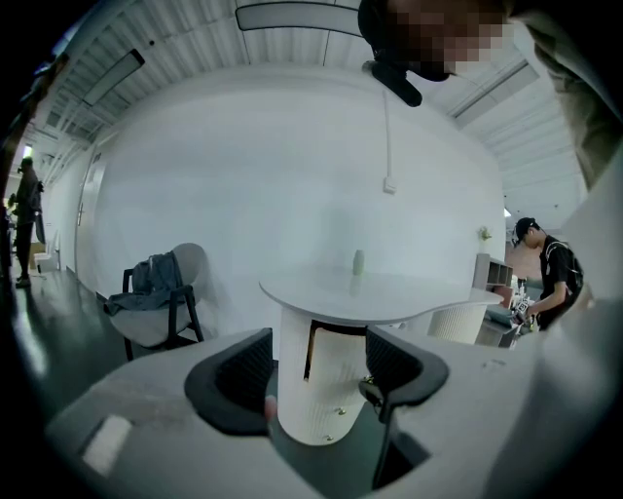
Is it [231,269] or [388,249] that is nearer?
[231,269]

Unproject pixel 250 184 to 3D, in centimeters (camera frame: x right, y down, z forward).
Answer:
(-39.4, -40.9, 79.5)

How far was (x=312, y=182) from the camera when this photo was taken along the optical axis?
830 millimetres

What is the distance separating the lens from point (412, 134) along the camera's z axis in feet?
2.901

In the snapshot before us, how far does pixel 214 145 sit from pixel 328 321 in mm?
1225

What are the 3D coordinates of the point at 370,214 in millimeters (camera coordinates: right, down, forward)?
(340, -236, 872)

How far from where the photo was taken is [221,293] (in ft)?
2.646

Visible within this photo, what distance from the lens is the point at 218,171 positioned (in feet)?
2.522

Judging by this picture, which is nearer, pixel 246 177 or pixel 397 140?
pixel 246 177

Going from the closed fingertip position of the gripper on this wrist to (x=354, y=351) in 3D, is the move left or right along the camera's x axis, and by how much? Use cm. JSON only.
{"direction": "right", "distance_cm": 7.1}

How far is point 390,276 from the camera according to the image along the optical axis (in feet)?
2.632

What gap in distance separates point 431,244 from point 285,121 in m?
1.364

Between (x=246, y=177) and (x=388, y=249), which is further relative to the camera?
(x=388, y=249)

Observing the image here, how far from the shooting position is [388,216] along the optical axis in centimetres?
88.6

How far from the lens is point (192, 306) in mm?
543

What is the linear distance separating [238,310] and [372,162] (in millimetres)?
1301

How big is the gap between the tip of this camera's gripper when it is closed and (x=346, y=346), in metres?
0.212

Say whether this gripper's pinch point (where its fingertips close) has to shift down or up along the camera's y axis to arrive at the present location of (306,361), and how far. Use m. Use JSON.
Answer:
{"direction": "down", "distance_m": 0.248}

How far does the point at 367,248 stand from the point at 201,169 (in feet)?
3.990

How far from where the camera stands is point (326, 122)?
81.7 centimetres

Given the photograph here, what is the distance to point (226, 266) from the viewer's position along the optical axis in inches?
31.61

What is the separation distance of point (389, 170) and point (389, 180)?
108 mm

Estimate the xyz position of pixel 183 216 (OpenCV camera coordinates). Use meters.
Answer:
(-0.870, -0.235, 0.757)

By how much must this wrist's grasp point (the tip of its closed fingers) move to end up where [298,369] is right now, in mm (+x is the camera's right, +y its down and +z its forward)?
(-60, 295, 256)

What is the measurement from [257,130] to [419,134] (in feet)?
4.216
